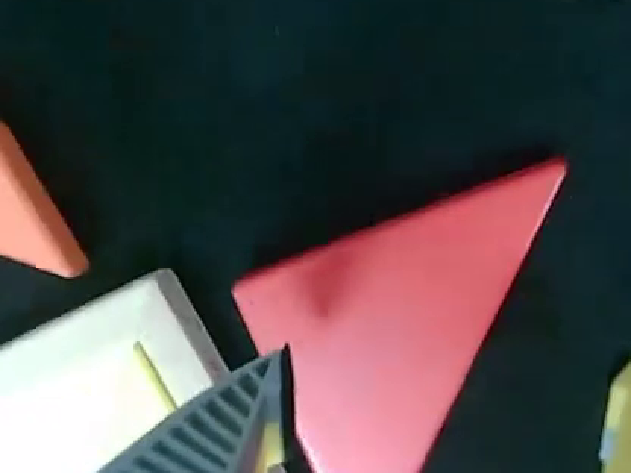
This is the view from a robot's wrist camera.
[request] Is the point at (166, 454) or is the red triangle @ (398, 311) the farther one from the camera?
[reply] the red triangle @ (398, 311)
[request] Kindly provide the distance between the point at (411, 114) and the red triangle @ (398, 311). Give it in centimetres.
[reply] ~4.1 cm
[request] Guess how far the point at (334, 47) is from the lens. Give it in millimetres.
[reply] ~125 mm
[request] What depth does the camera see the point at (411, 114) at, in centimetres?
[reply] ~12.7 cm
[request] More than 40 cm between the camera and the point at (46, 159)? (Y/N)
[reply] N
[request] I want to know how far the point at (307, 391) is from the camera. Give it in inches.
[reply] ~6.1 in
